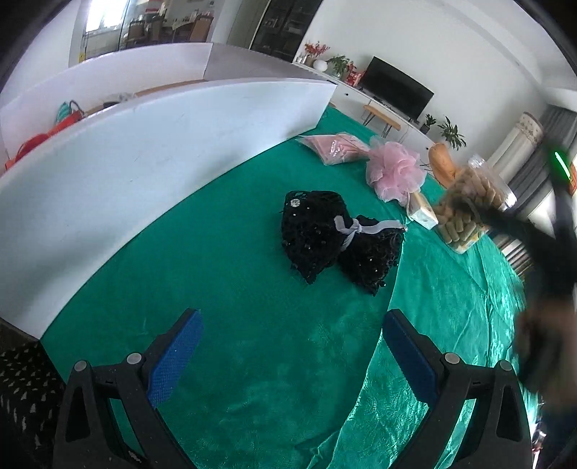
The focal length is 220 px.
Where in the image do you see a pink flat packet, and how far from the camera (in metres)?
(334, 146), 0.275 metres

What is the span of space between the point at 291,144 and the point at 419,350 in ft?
0.990

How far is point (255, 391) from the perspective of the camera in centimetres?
11.2

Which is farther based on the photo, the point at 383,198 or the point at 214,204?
the point at 383,198

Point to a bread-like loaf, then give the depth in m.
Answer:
(444, 162), 1.587 m

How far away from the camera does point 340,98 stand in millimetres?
2325

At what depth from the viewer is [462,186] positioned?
27.8 cm

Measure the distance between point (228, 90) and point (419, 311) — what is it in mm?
266

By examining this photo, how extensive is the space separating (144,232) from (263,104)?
15.7 centimetres

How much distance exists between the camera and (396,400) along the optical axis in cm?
13.4

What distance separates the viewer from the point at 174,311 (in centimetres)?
12.2

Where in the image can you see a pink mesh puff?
(396,170)

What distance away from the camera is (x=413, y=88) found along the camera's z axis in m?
1.899

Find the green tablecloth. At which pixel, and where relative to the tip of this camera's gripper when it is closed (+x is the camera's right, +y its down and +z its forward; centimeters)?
(252,324), offset (-2.5, 1.5, 0.7)

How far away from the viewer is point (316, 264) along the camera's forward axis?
165 millimetres

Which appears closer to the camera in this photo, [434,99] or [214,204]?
[214,204]

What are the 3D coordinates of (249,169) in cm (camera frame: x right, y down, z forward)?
(-4.7, -8.5, 22.9)

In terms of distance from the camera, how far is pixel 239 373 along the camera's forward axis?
115 millimetres

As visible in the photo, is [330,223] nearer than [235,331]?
No

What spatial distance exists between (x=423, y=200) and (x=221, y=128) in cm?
31.4

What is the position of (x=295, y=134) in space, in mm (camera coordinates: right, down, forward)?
(5, -178, 316)
